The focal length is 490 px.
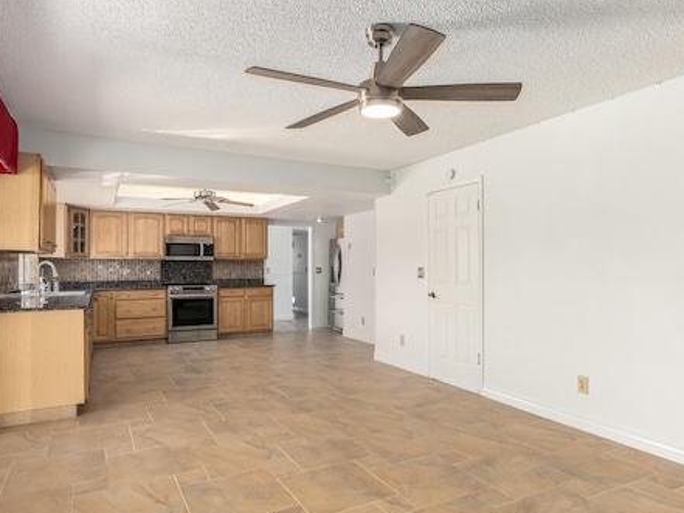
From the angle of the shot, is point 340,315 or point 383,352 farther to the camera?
point 340,315

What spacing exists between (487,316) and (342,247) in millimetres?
4219

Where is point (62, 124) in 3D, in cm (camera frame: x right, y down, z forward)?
(-222, -105, 396)

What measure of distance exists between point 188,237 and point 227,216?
2.38 feet

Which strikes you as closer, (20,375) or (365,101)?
(365,101)

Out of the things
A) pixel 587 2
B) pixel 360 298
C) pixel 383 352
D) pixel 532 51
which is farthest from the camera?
pixel 360 298

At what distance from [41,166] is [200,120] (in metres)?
1.26

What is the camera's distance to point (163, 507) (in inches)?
94.2

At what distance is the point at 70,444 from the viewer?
325 centimetres

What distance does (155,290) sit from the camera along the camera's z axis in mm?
7354

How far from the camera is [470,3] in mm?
2142

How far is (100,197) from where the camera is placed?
6108mm

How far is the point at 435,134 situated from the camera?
13.7 ft

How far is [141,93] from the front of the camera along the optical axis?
10.6ft

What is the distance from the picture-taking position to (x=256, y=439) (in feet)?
10.9

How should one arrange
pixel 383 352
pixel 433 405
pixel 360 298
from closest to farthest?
pixel 433 405 < pixel 383 352 < pixel 360 298

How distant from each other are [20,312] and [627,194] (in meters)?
4.29

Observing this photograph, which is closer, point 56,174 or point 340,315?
point 56,174

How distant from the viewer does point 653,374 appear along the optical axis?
303 centimetres

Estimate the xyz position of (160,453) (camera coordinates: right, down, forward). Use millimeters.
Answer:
(-1128, 1230, 3078)

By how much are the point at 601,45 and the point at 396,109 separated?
116 cm

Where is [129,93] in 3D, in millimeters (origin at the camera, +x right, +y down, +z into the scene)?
(-1378, -1060, 3230)

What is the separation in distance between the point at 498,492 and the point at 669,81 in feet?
8.61
